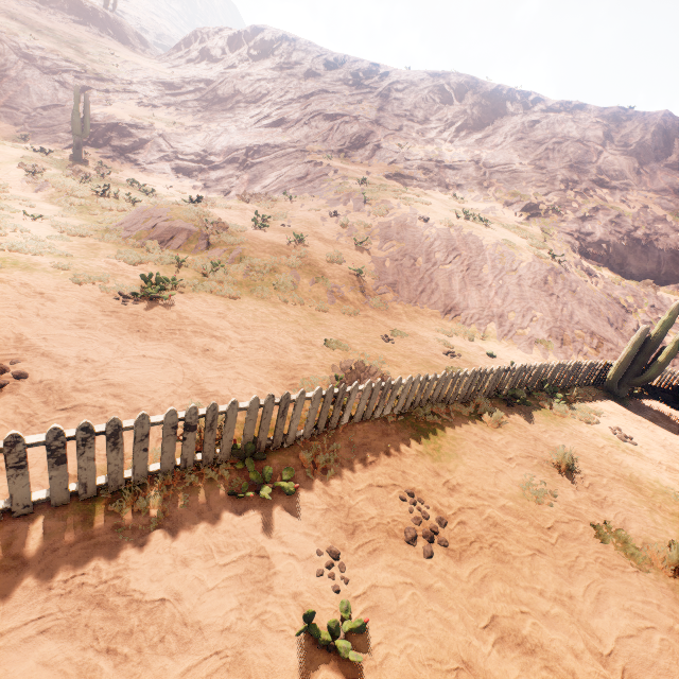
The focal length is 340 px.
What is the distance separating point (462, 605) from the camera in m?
3.75

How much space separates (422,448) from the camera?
5.92 m

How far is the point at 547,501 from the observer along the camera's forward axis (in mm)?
5387

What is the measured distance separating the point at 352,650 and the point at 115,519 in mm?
2697

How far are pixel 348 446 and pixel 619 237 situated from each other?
26.6m

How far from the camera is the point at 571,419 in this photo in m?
8.59

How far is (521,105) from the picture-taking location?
125 feet

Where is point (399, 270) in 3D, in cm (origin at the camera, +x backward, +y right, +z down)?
(-1500, 265, -307)

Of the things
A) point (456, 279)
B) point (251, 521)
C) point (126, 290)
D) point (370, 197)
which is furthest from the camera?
point (370, 197)

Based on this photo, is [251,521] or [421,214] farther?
[421,214]

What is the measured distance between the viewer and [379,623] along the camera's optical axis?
11.1ft

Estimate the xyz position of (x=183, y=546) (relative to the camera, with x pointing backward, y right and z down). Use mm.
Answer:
(-3508, -1617, 2143)

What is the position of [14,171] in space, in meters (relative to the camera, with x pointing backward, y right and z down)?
(-18.05, -17.29, -8.94)

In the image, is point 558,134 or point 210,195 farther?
point 558,134

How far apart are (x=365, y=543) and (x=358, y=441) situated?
5.40 ft

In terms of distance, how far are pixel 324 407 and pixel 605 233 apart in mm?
26327

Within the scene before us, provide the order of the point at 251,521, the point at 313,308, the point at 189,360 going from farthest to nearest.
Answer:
the point at 313,308, the point at 189,360, the point at 251,521

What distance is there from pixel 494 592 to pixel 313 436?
9.73ft

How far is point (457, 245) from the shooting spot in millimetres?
16547

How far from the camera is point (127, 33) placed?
58.2m

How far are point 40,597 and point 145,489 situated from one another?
1.22 meters

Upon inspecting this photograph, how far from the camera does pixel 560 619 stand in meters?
3.85

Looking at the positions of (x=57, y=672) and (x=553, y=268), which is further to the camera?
(x=553, y=268)
